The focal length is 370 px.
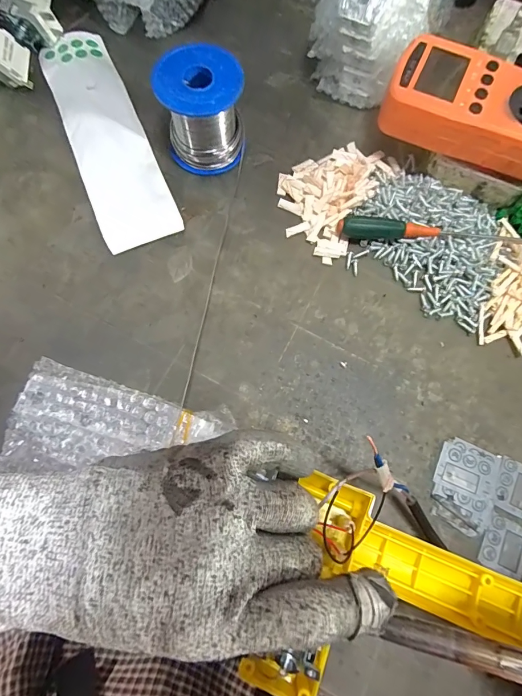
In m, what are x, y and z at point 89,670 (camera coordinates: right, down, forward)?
(-0.146, 0.275, 0.315)

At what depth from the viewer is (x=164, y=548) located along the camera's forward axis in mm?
139

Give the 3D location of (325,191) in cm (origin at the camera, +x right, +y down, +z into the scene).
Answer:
(5.0, -12.3, 29.0)

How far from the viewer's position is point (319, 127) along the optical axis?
327mm

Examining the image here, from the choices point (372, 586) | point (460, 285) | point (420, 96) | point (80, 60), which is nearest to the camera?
point (372, 586)

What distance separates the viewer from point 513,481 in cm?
25.4

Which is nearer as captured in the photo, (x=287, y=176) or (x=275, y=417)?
(x=275, y=417)

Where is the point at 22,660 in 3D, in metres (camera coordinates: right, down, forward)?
(-0.205, 0.268, 0.317)

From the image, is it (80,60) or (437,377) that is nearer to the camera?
(437,377)

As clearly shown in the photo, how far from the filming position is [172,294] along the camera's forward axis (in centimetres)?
28.2

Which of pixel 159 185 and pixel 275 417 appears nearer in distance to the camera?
pixel 275 417

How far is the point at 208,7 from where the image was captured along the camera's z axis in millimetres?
354

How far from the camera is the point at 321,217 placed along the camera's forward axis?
29.6cm

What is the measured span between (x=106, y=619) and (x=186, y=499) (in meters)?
0.048

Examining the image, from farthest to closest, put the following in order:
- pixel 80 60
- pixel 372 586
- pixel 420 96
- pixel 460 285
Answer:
1. pixel 80 60
2. pixel 460 285
3. pixel 420 96
4. pixel 372 586

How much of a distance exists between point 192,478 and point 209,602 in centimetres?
4.4

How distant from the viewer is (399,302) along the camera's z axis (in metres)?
0.286

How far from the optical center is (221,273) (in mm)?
288

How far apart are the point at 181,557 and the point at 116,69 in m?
0.393

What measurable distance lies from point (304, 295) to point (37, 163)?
24.8 cm

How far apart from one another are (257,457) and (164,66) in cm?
27.6

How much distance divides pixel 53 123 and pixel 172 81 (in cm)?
12.9

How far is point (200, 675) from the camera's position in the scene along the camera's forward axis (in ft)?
1.054
